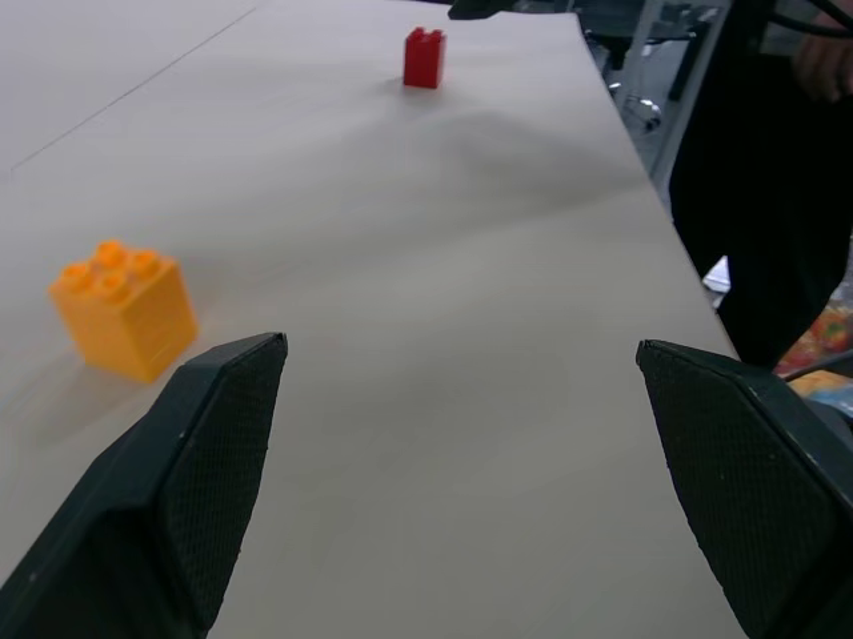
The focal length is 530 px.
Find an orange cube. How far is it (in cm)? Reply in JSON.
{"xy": [121, 309], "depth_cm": 17.2}
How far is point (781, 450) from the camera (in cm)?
6.3
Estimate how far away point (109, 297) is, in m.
0.171
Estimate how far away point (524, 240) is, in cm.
28.5
